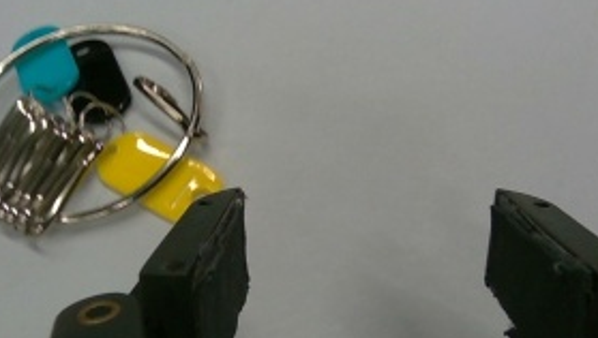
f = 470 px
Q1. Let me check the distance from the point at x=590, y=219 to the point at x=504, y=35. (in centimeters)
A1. 8.5 cm

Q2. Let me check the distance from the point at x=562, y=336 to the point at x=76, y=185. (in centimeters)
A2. 14.7 cm

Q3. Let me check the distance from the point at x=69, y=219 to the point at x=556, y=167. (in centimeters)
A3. 16.1 cm

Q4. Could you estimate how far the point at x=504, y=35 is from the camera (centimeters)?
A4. 18.9 cm

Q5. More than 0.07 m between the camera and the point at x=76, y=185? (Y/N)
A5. Y

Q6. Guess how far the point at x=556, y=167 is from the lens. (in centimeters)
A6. 15.4 cm

